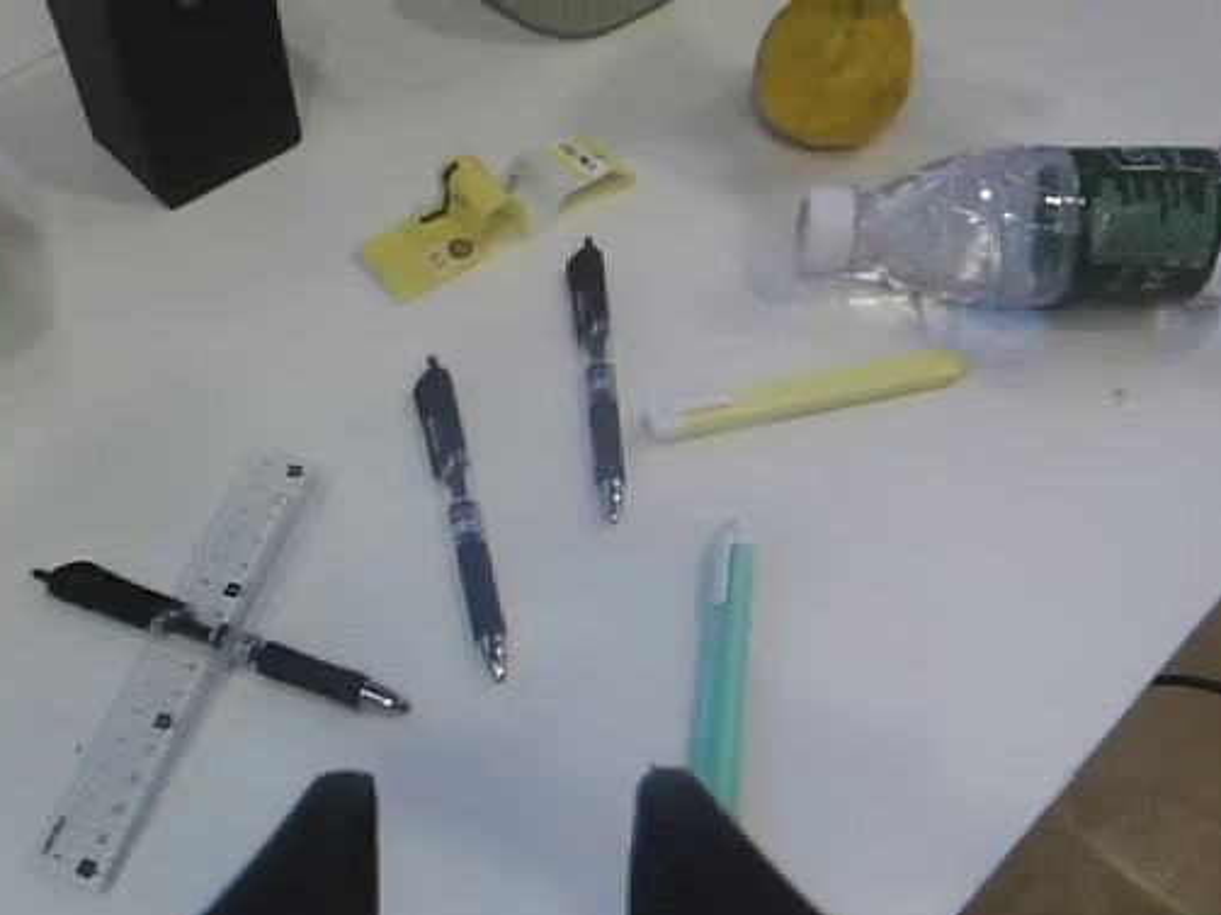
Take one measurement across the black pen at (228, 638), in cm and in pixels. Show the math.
Actual span ≈ 14.1 cm
Opposite edges: (45, 570), (409, 706)
Apparent span = √((409 − 45)² + (706 − 570)²) = 389 px
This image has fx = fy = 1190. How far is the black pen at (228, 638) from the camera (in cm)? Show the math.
Distance = focal length × actual span ÷ apparent span = 1190 × 14.1 ÷ 389 = 43.1 cm
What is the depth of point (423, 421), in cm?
46.1
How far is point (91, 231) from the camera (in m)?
0.537
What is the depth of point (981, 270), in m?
0.469
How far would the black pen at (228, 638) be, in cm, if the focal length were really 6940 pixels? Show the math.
Distance = focal length × actual span ÷ apparent span = 6940 × 14.1 ÷ 389 = 251.6 cm
